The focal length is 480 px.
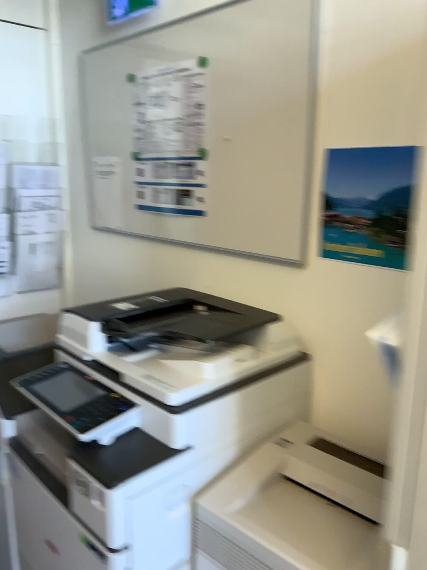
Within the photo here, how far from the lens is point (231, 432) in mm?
1184

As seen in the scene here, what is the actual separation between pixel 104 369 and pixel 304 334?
23.0 inches

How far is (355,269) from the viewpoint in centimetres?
129

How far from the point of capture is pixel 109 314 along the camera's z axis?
144 cm

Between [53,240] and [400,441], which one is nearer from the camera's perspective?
[400,441]

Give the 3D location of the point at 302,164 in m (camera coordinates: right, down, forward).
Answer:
(0.25, -0.31, 1.31)

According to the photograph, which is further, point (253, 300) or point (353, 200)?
point (253, 300)

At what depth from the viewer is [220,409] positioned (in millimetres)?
1202

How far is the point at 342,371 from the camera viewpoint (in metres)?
1.32

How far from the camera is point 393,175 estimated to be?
1052 mm

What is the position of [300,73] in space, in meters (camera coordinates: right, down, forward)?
(0.24, -0.57, 1.32)

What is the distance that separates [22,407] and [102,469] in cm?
70

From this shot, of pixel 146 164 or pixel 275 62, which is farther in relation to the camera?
pixel 146 164

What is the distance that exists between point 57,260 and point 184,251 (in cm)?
86

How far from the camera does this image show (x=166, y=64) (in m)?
1.73

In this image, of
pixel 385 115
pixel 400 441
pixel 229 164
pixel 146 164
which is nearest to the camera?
pixel 400 441

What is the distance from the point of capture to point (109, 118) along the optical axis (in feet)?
6.55

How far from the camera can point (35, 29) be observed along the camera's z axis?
7.04 feet

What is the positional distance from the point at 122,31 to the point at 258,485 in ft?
5.04

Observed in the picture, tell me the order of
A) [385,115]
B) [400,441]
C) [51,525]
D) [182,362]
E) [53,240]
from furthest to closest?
[53,240]
[51,525]
[182,362]
[385,115]
[400,441]

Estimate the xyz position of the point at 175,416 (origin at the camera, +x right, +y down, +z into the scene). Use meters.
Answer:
(-0.09, 0.32, 1.11)

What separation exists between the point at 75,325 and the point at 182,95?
0.83m

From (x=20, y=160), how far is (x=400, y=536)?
2.11m
